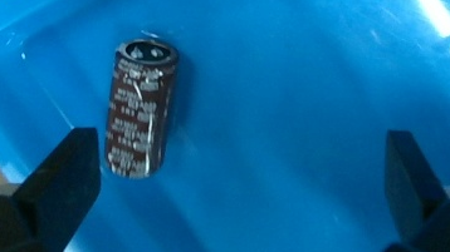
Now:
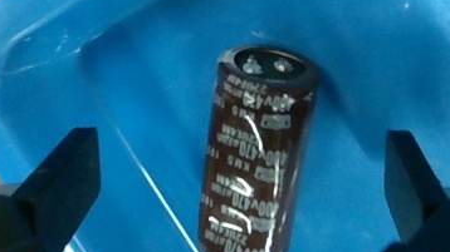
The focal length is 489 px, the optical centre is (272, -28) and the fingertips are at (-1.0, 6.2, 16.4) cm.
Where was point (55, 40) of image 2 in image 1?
[6, 37]
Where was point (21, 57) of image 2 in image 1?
out of view
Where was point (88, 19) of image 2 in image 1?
[29, 24]
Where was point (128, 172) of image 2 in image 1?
[53, 117]
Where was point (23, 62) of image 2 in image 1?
out of view
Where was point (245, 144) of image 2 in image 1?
[131, 100]
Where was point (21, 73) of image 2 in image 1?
out of view
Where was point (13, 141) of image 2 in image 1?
out of view
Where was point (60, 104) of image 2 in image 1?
[11, 79]
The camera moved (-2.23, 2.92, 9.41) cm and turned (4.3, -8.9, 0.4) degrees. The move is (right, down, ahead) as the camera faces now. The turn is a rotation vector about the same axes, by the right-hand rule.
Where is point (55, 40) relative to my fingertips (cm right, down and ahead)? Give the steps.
Same point in image 1: (6, 37)
Lens distortion: small
Corrected for the turn = (6, 37) rotated by (-4.3, 8.9, -0.4) degrees = (95, 71)
Disparity in x = 95 - 55 = 40 px
Pixels from centre = 95 - 272 = -177 px
Depth = (focal length * move right - pixels from centre * move ahead) / disparity = (489 * (-2.23) - (-177) * 9.41) / 40 = (-1090.47 - (-1665.57)) / 40 = 575.1 / 40 = 14.4 cm
Right of the camera = (x - centre x) * depth / focal length = (55 - 272) * 14.4 / 489 = -6.4 cm
Down from the camera = (y - centre y) * depth / focal length = (40 - (-28)) * 14.4 / 489 = 2.0 cm
Offset = (right, down, depth) - fingertips = (-6.4, 2.0, 14.4) - (-1.0, 6.2, 16.4) = (-5.4, -4.2, -2.0) cm
Between the fingers? no
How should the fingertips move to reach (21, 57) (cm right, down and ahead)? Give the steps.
Same point in image 1: out of view, so can't triangulate
Estimated depth: about 14.5 cm
Right of the camera = (x - centre x) * depth / focal length = (21 - 272) * 14.5 / 489 = -7.4 cm
Down from the camera = (y - centre y) * depth / focal length = (57 - (-28)) * 14.5 / 489 = 2.5 cm
Offset = (right, down, depth) - fingertips = (-7.4, 2.5, 14.5) - (-1.0, 6.2, 16.4) = (-6.4, -3.7, -1.9) cm
Between the fingers? no
